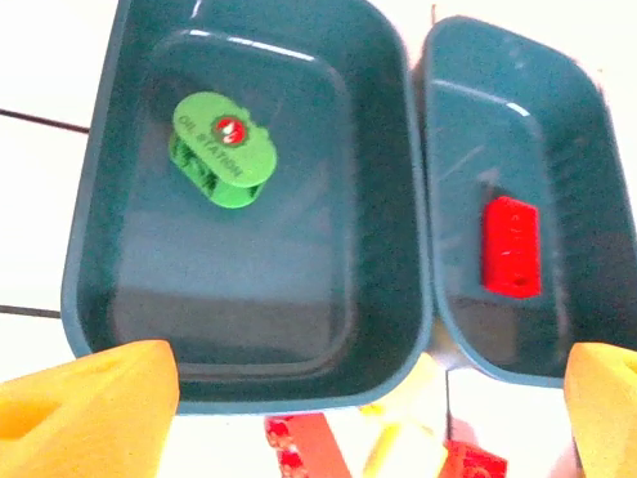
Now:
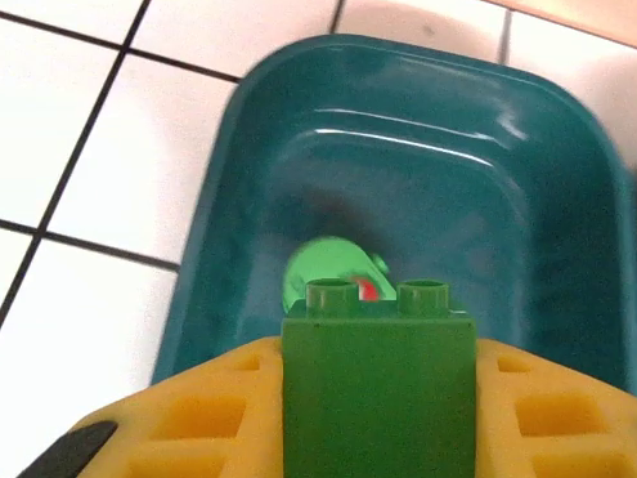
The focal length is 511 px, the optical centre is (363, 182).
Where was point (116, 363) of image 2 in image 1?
[31, 197]
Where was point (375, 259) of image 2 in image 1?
[239, 109]
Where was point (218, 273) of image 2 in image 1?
[122, 110]
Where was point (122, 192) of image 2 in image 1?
[21, 72]
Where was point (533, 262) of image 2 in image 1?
[351, 126]
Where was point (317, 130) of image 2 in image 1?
[186, 31]
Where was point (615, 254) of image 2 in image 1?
[398, 96]
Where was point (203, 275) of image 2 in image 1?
[117, 98]
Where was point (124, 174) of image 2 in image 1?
[21, 58]
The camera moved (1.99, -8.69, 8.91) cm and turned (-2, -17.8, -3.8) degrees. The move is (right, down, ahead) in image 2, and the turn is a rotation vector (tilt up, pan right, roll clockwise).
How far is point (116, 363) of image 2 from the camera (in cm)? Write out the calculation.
Same point in image 1: (31, 197)
Lens distortion: small
With the camera's turn undone = (31, 197) rotated by (2, 17.8, 3.8) degrees = (224, 164)
Disparity in y = 164 - 363 = -199 px
Pixels from centre = 164 - 182 = -18 px
Depth = (focal length * move down - pixels from centre * move ahead) / disparity = (511 * (-8.69) - (-18) * 8.91) / (-199) = (-4440.59 - (-160.38)) / (-199) = -4280.21 / (-199) = 21.5 cm
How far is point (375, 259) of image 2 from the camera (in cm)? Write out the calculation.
Same point in image 1: (239, 109)
Lens distortion: small
With the camera's turn undone = (239, 109) rotated by (2, 17.8, 3.8) degrees = (405, 90)
Disparity in y = 90 - 259 = -169 px
Pixels from centre = 90 - 182 = -92 px
Depth = (focal length * move down - pixels from centre * move ahead) / disparity = (511 * (-8.69) - (-92) * 8.91) / (-169) = (-4440.59 - (-819.72)) / (-169) = -3620.87 / (-169) = 21.4 cm
